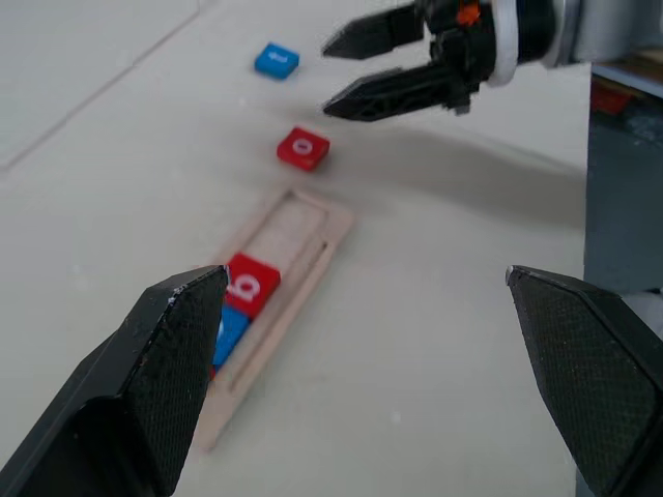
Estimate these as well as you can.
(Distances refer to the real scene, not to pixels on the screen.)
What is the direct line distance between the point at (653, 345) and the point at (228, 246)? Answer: ~0.207 metres
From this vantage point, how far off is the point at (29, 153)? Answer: ~0.251 metres
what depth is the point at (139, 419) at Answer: ~0.060 metres
